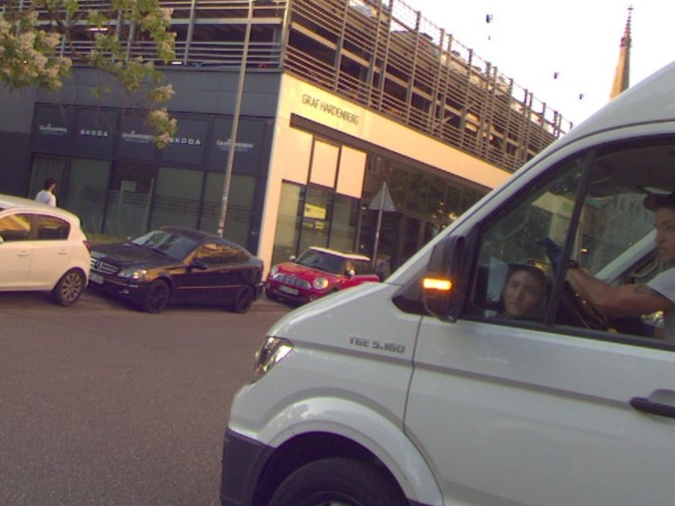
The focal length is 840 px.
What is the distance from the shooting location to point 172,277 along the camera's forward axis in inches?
578

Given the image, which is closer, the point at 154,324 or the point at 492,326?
the point at 492,326

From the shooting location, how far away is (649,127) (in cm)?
311

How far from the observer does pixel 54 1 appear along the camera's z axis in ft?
52.4

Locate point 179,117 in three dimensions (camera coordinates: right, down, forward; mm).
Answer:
(-4720, -3869, 24319)

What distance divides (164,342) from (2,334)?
7.39ft

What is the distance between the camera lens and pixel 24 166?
26.9 m

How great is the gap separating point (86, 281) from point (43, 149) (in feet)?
48.3

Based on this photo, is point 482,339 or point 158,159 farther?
point 158,159

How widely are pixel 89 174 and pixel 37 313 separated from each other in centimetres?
2148

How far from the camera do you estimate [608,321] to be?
3.27 metres

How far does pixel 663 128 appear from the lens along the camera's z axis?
309 cm

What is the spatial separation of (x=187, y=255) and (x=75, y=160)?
15.9 m

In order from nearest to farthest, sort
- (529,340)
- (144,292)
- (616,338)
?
(529,340)
(616,338)
(144,292)

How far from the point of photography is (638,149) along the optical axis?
305 cm

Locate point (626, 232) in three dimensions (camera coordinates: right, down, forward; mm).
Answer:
(1526, -110, 4794)

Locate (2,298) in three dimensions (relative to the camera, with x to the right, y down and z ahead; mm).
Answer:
(-5172, 687, 12410)

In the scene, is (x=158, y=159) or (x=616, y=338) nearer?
(x=616, y=338)

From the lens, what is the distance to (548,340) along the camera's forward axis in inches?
122

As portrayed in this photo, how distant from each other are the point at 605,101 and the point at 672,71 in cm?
24

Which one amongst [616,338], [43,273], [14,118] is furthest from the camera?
[14,118]

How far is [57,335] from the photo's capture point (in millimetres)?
10145

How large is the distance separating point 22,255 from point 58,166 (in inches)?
725
